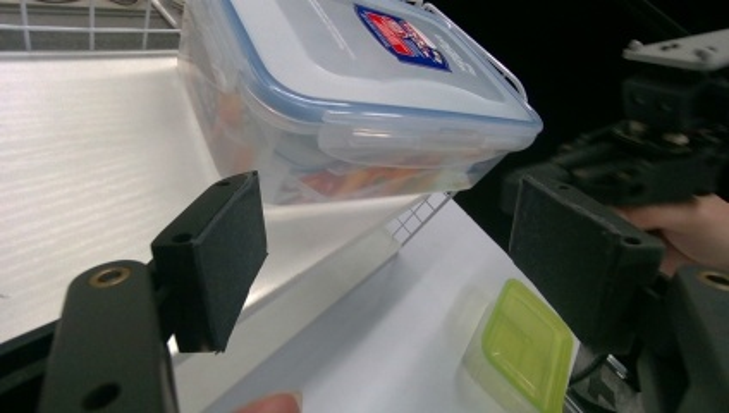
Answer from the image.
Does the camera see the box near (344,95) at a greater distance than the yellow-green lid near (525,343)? No.
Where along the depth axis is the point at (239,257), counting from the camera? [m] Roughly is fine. 0.09 m.
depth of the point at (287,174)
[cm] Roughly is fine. 16 cm.
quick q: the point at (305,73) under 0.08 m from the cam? No.
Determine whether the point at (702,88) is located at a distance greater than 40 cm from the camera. No.
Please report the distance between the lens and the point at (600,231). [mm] 79 mm.
